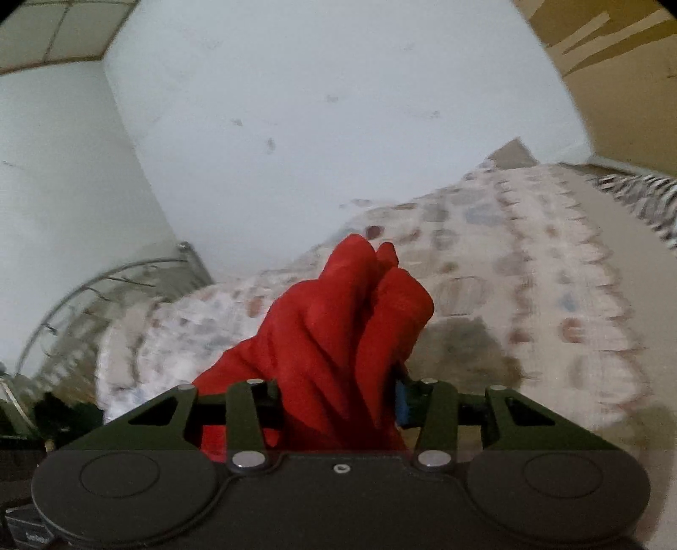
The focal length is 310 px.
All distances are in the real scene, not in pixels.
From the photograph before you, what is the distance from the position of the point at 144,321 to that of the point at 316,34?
1.425 meters

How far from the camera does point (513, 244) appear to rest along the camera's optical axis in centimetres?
40.9

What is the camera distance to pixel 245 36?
1.181 meters

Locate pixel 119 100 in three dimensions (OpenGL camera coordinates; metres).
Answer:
(-1.654, 1.423, -1.590)

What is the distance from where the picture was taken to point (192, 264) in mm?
1921

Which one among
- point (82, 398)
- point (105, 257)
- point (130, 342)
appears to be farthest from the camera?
point (105, 257)

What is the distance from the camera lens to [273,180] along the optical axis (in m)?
1.523

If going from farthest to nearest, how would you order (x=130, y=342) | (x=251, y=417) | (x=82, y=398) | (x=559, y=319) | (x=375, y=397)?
(x=82, y=398) → (x=130, y=342) → (x=559, y=319) → (x=375, y=397) → (x=251, y=417)

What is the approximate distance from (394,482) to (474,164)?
4.489 feet

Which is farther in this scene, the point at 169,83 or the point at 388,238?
the point at 169,83

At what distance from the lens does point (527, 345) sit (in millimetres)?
266

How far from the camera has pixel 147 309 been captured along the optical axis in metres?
1.029

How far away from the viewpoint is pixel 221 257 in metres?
1.875

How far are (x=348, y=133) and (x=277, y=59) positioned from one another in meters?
0.547

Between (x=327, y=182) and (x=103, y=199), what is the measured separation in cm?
139.6

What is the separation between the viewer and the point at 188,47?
1.278 meters

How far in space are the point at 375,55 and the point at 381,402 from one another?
1.445 meters

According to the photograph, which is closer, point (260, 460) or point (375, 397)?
point (260, 460)

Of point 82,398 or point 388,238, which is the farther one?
point 82,398

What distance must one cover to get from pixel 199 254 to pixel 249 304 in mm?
1458

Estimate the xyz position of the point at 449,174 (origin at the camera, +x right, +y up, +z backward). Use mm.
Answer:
(457, 502, -1230)

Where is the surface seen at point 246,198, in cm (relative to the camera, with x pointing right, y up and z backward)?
(-52.6, 51.1, -162.6)

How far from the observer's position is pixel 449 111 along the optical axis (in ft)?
3.624
